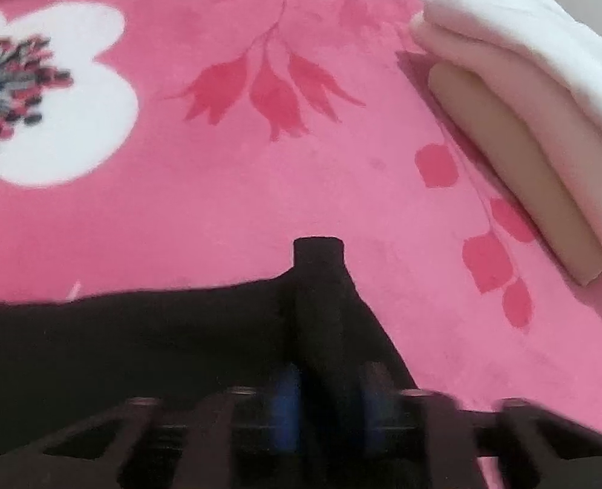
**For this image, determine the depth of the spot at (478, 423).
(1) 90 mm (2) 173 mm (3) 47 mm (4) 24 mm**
(1) 90 mm

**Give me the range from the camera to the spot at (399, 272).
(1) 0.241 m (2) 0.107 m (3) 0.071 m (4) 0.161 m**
(1) 0.241 m

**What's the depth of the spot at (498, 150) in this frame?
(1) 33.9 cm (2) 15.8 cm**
(1) 33.9 cm

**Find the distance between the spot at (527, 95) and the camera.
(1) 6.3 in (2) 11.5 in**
(2) 11.5 in

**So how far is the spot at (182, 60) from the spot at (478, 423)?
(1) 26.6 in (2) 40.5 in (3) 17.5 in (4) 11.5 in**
(4) 11.5 in

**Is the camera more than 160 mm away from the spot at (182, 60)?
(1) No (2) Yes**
(2) Yes

